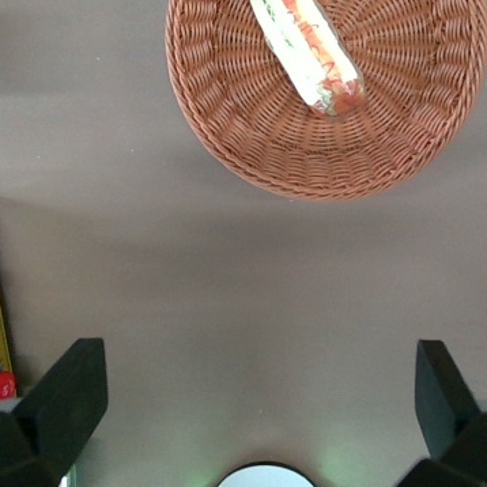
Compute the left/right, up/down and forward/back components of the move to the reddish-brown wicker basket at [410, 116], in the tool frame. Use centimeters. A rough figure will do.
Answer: 12 centimetres to the right, then 5 centimetres up, then 38 centimetres forward
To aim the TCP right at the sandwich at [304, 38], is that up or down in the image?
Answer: Up
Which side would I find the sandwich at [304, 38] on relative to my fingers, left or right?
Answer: Right
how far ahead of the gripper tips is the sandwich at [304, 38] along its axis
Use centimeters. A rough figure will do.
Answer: 30 centimetres
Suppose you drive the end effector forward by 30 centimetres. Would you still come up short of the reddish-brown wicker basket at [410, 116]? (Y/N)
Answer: Y
